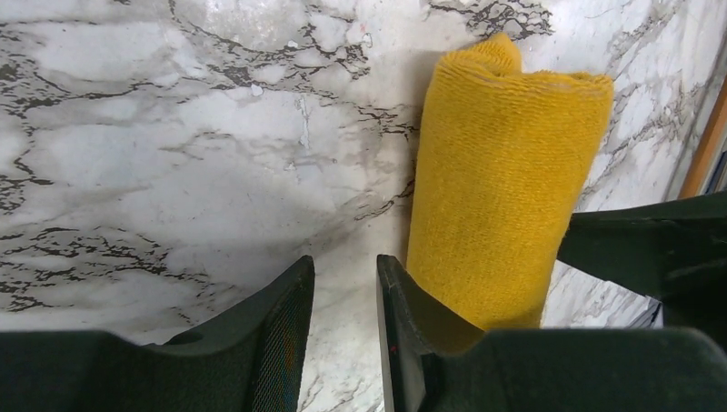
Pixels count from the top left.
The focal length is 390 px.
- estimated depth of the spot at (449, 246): 15 cm
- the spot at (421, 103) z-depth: 16 cm
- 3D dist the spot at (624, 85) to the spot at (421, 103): 21 cm
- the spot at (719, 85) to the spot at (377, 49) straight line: 52 cm
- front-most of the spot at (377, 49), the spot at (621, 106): the spot at (377, 49)
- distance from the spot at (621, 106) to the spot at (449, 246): 23 cm
